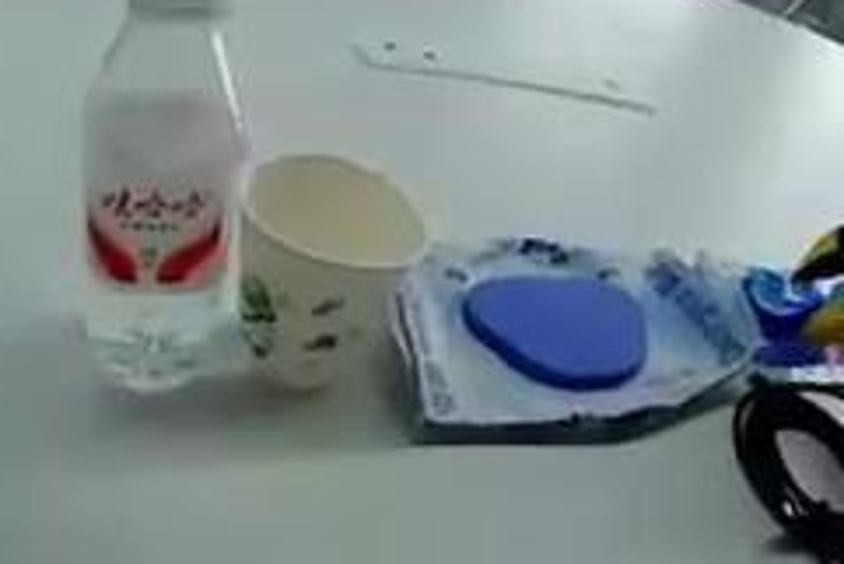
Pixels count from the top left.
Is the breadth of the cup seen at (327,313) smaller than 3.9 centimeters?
No
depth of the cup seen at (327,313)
27.7 centimeters
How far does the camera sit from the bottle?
21.4 centimeters
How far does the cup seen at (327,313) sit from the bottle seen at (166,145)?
9.2 centimeters
